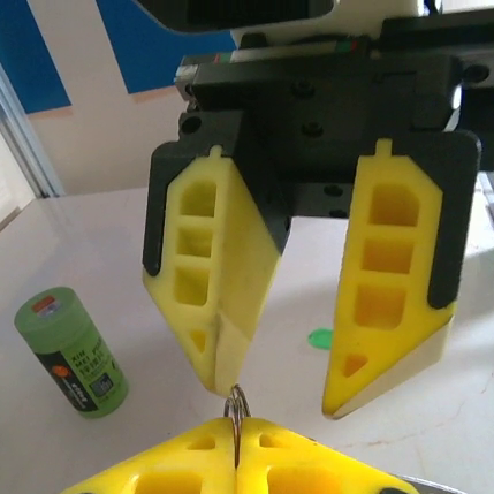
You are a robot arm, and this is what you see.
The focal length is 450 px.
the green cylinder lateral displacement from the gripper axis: 0.131 meters left
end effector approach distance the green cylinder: 0.209 meters
